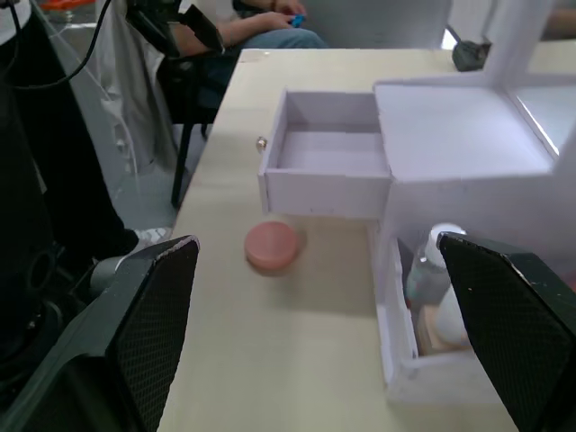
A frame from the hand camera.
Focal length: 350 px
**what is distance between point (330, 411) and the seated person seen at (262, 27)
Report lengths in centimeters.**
approximately 106 cm

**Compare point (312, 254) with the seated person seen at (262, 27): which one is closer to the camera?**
point (312, 254)

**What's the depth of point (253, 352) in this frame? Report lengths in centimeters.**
approximately 30 cm

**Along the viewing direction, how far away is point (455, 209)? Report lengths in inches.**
approximately 11 in

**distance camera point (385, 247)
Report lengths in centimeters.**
approximately 31 cm

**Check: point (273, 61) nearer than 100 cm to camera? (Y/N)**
Y

